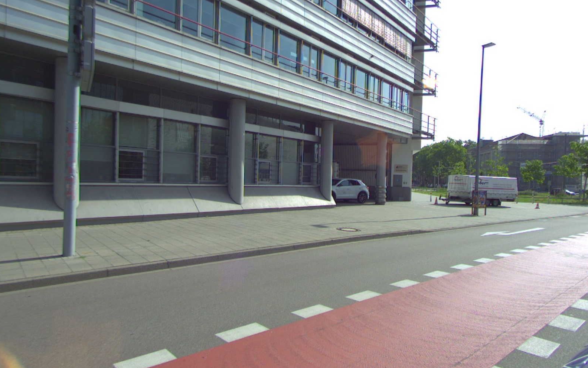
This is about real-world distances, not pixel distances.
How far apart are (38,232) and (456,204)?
23805 millimetres

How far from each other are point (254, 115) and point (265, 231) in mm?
7049

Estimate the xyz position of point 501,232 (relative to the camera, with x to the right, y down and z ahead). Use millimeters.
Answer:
(6866, 1532, 12509)

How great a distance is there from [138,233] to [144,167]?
3.86 meters

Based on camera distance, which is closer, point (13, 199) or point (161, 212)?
point (13, 199)

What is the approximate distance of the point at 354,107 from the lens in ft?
63.0

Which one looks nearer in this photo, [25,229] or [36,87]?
[25,229]

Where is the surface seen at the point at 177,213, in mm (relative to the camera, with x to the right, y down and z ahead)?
(-3814, 936, 11898)

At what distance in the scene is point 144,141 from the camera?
12.2 meters

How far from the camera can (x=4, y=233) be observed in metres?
8.01

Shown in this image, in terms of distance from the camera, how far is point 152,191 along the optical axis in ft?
38.9

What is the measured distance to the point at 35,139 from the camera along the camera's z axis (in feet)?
31.6

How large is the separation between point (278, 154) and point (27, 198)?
32.9 ft

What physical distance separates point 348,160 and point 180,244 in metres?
23.5

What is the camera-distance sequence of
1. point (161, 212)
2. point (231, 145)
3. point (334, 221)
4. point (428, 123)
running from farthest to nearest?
point (428, 123)
point (231, 145)
point (334, 221)
point (161, 212)

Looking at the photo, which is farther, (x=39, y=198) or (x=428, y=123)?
(x=428, y=123)

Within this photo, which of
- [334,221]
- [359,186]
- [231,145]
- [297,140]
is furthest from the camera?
[359,186]

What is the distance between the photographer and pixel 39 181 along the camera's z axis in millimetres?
9502

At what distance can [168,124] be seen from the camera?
12850mm

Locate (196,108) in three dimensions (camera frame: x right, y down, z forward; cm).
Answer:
(-361, -268, 1350)

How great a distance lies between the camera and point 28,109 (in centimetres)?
967

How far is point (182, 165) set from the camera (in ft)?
43.2

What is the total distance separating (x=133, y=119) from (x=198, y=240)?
18.9ft
